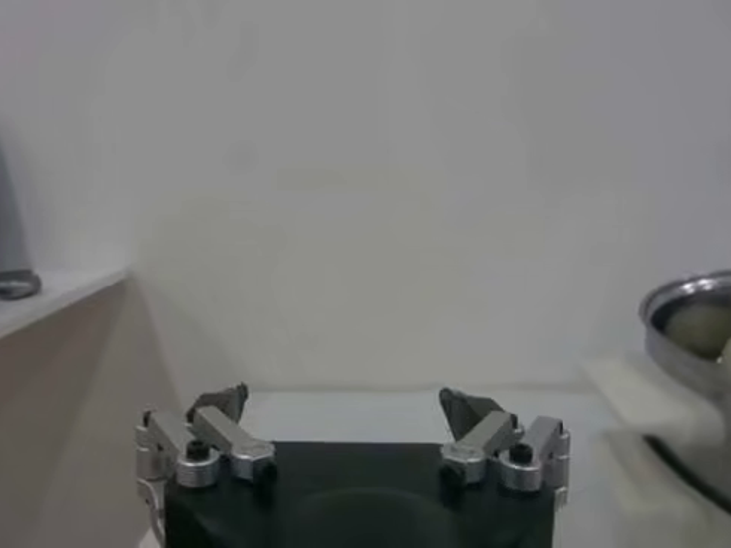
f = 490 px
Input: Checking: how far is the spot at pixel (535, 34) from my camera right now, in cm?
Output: 58.8
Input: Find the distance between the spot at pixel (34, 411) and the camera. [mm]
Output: 825
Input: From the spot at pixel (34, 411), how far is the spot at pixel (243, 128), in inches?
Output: 25.1
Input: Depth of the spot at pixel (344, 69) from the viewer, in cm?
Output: 62.3
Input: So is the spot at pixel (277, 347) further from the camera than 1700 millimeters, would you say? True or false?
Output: false
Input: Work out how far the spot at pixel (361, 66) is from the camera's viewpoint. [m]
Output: 0.620
